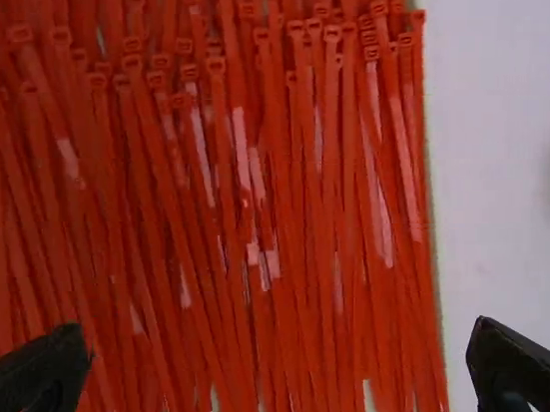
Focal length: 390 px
The surface at <281, 317> is how far from the surface at <371, 309> in m? No need to be exact.
0.06 meters
Which sits in front relative to the camera, the surface at <454, 192> or the surface at <20, 96>?
the surface at <20, 96>
Which of the surface at <281, 317> and the surface at <74, 24> is at the front, depth-wise?
the surface at <74, 24>
